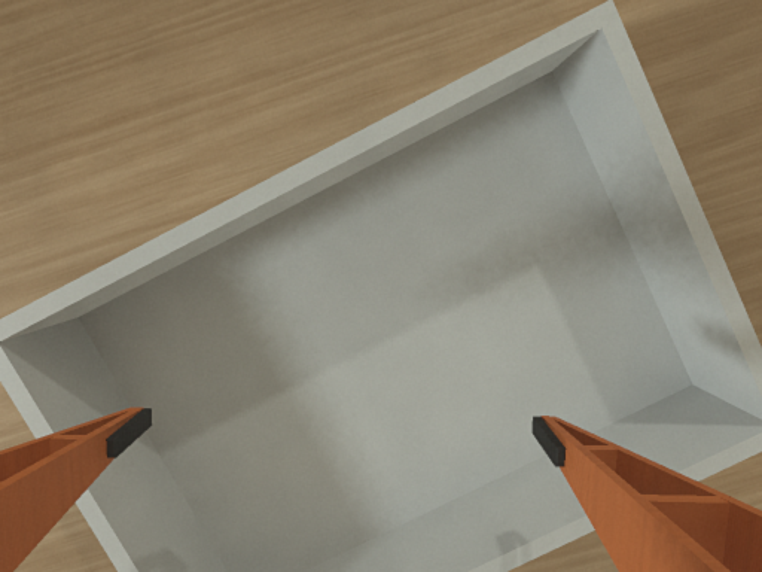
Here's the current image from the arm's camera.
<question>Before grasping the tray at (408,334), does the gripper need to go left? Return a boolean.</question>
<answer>False</answer>
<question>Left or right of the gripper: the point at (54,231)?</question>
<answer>Left.</answer>
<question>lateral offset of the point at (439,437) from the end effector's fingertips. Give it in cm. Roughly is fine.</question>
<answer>4 centimetres right.</answer>
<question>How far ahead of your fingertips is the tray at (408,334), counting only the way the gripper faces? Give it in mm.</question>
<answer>Approx. 64 millimetres.</answer>
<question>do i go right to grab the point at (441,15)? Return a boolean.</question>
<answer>True</answer>
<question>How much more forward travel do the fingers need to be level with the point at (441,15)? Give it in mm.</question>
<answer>Approx. 68 millimetres.</answer>
